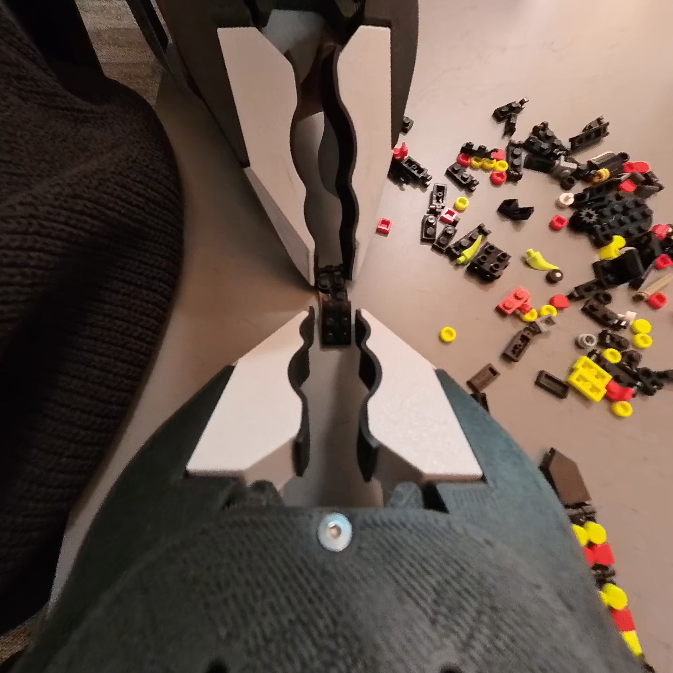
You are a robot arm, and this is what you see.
Query: Need the closer of the spot at pixel column 26, row 588 and the spot at pixel column 137, row 90 to the camera.
Result: The spot at pixel column 26, row 588 is the nearer one.
Query: Work out how far the spot at pixel column 26, row 588 is from the spot at pixel column 639, row 428. [cm] No need to be exact.
Result: Somewhere around 30 cm.
Query: Tell which is farther away: the spot at pixel column 473, row 76 or the spot at pixel column 366, row 498.
Result: I'd go with the spot at pixel column 473, row 76.
Query: Which one is deeper in the image, the spot at pixel column 205, row 181 or the spot at pixel column 639, row 428?
Result: The spot at pixel column 205, row 181 is further.
Query: I need the actual distance from the spot at pixel column 137, row 90 to the spot at pixel column 205, row 181, not the on-screen one. [cm] No need to be exact.
Result: Looks like 142 cm.
Query: Tell me how far it is between the spot at pixel column 542, row 387 and the spot at pixel column 366, row 498. [cm] No need to be exact.
Result: Estimated: 11 cm.
